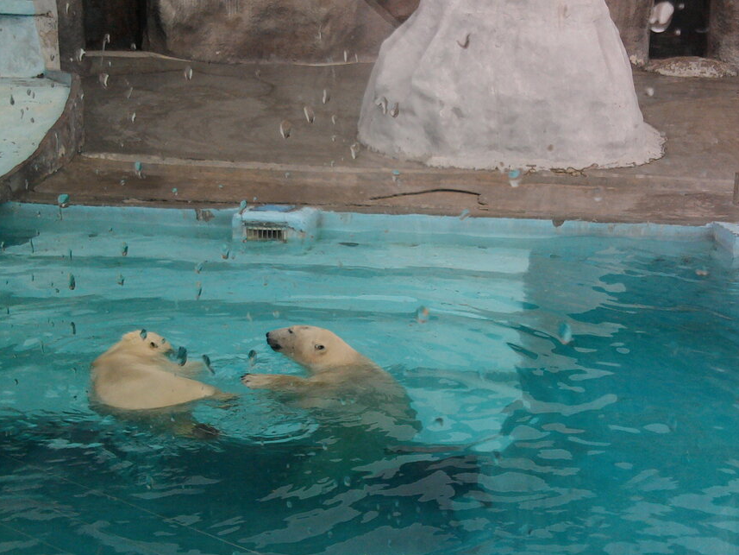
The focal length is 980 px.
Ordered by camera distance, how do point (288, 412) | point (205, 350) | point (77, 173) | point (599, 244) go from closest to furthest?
point (288, 412) → point (205, 350) → point (599, 244) → point (77, 173)

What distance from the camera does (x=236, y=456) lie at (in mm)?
3640

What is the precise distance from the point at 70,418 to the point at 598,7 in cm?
696

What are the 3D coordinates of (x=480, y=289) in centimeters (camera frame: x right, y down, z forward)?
(67, 7, 584)

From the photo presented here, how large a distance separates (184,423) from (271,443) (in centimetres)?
35

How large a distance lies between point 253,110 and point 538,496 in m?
7.49

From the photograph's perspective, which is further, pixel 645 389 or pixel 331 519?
pixel 645 389

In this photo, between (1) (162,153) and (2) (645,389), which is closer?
(2) (645,389)

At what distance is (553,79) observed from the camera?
880cm

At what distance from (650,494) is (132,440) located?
1.93m

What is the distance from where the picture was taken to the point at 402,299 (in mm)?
5652

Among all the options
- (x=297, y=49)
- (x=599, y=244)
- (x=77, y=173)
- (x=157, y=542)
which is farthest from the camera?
(x=297, y=49)

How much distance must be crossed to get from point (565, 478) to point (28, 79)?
269 inches

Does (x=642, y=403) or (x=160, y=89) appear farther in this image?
(x=160, y=89)

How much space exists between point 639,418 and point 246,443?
171 centimetres

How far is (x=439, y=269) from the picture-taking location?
6207mm

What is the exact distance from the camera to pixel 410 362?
15.6 ft

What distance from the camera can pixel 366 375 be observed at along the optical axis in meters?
4.19

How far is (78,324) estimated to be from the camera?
16.6 feet

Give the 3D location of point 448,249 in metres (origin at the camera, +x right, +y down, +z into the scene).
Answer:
(0.54, -0.19, 6.63)

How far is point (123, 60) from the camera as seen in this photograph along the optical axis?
12.2 m

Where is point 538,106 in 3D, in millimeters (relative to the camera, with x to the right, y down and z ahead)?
(1522, -1538, 8782)

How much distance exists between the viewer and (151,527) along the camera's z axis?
10.5ft
